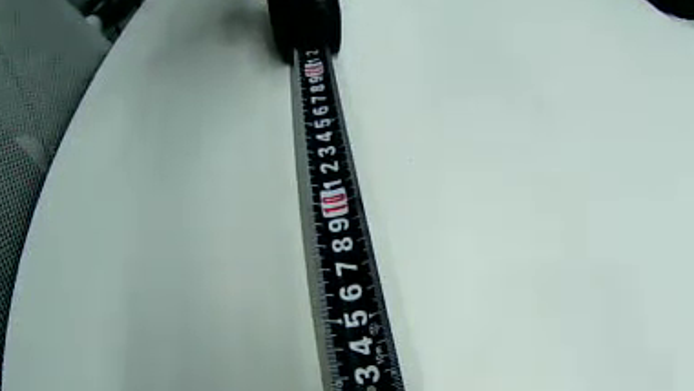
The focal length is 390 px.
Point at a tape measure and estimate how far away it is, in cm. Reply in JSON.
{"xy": [362, 368], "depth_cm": 12.7}
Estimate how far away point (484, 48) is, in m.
0.228
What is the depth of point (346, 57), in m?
0.227
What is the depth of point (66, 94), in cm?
25.0
